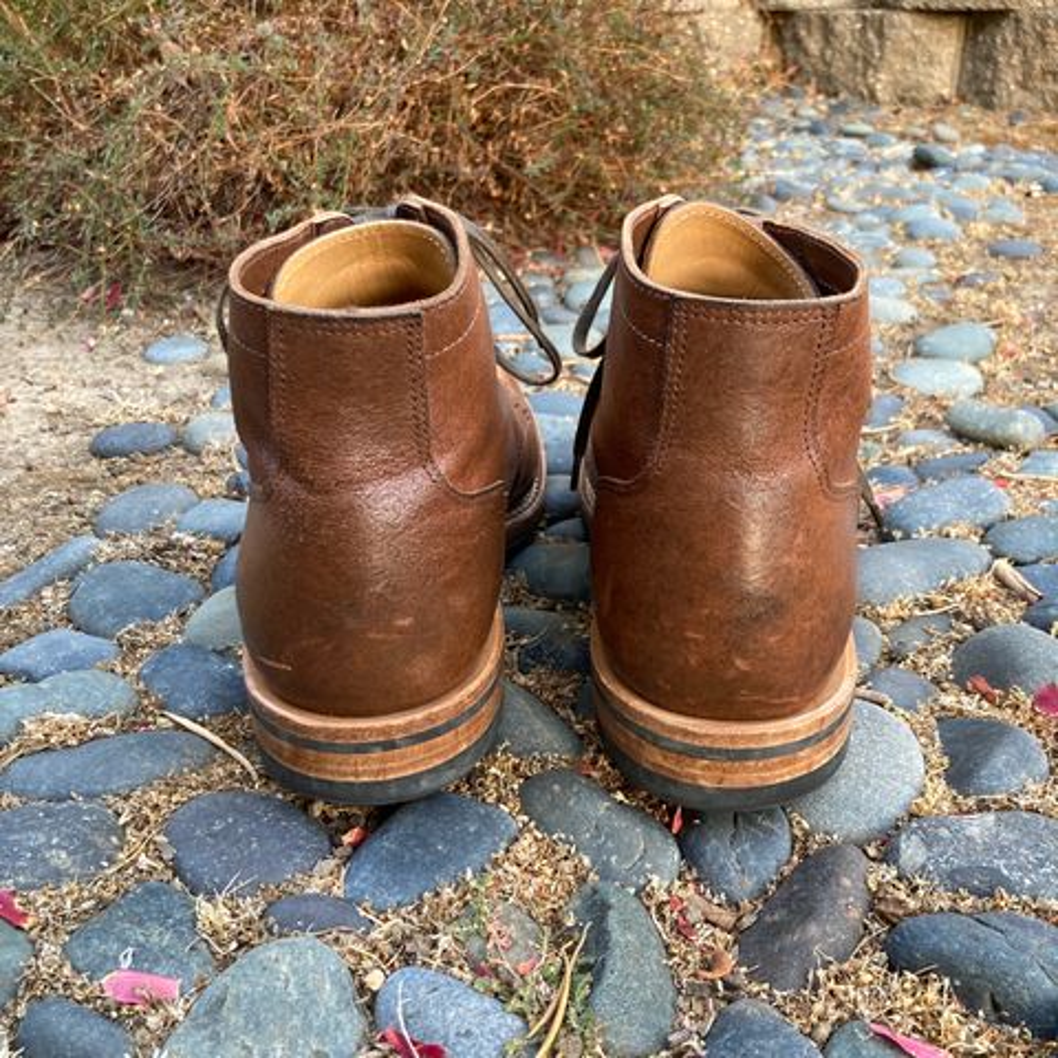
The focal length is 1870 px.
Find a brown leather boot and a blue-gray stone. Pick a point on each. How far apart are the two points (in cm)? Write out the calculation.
Brown leather boot: pixel (724, 503), depth ≈ 54.5 cm
Blue-gray stone: pixel (426, 849), depth ≈ 57.2 cm
Gap in the image plane ≈ 13.7 cm
Depth gap = 57.2 − 54.5 = 2.7 cm
Straight-line distance = √(gap in the image plane² + depth gap²) = √(13.7² + 2.7²) = 14.0 cm
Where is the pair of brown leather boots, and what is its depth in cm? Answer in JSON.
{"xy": [472, 490], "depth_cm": 56.7}
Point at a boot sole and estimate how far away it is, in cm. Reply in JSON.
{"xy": [724, 743], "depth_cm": 55.8}
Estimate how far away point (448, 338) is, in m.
0.543
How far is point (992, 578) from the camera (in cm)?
71.9
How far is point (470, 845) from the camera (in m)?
0.574
